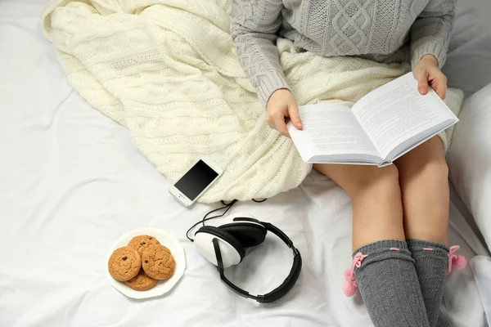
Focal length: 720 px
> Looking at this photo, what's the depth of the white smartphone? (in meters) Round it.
1.5 m
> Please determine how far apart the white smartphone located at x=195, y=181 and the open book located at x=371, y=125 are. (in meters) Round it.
0.4 m
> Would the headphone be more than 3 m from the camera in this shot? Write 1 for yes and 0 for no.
0
